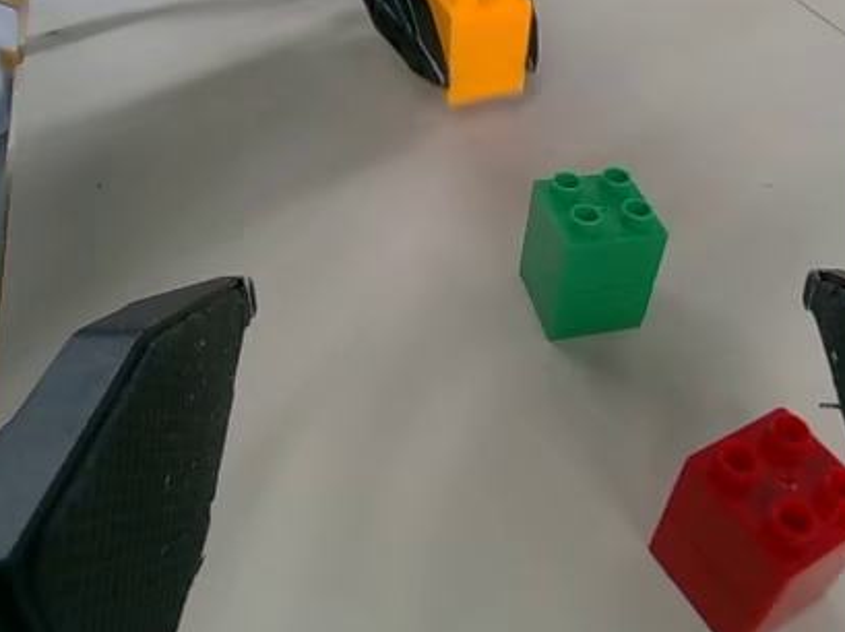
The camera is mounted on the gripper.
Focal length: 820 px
**Question:** Would the red cube seen at (767, 517) make it through a 100 millimeters-wide passage? (Y/N)
**Answer:** Y

**Question:** Edge to edge, how wide is the green cube seen at (593, 248)? No need to be exact.
**Answer:** around 44 millimeters

**Question:** Tell me how far into the scene the red cube seen at (767, 517) sits, measured from the camera. No need to be exact.
**Answer:** around 160 millimeters

**Question:** What's the depth of the small yellow-orange studded plastic block in this frame? No need to be exact.
**Answer:** around 306 millimeters

**Question:** Estimate how far the green cube seen at (593, 248) lies from the small yellow-orange studded plastic block seen at (478, 5) in the physical scene. No need to be exact.
**Answer:** around 127 millimeters

